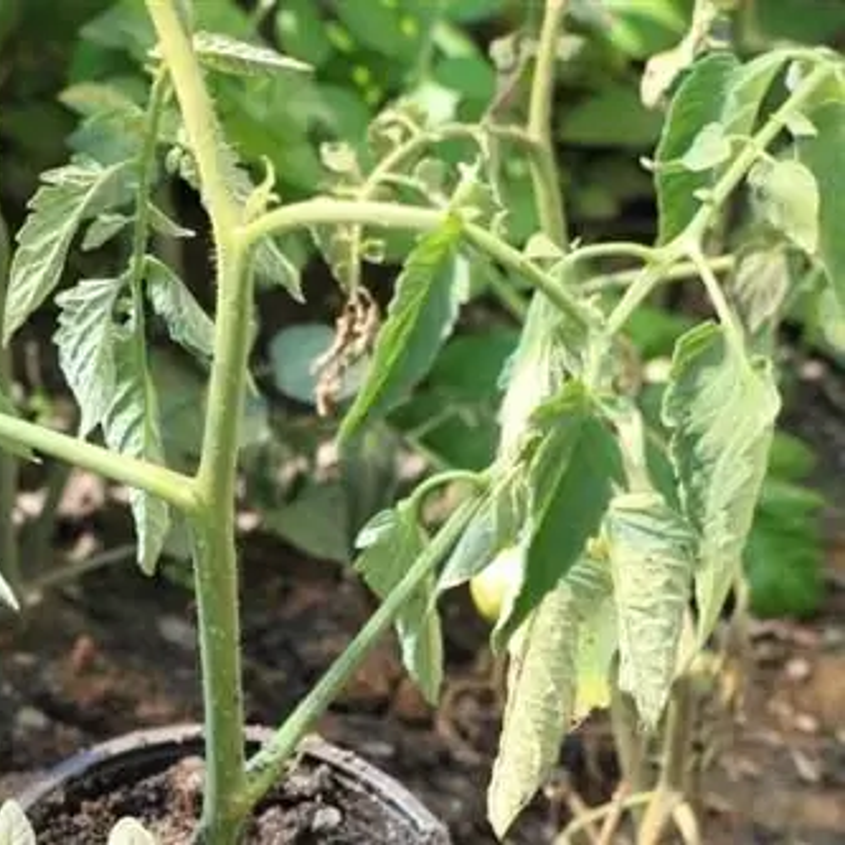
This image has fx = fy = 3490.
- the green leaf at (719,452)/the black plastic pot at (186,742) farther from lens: The black plastic pot
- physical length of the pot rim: 16 centimeters
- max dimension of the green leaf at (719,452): 11 centimeters
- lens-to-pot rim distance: 143 centimeters
